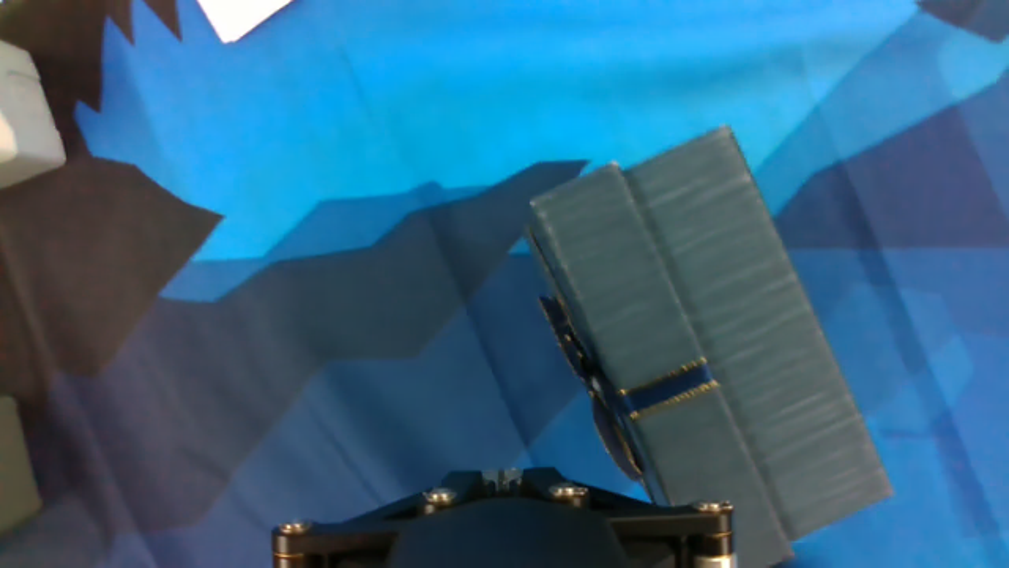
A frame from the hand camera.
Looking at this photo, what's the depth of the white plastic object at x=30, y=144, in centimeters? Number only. 37.8
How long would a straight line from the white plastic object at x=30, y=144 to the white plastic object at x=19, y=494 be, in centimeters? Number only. 19.3
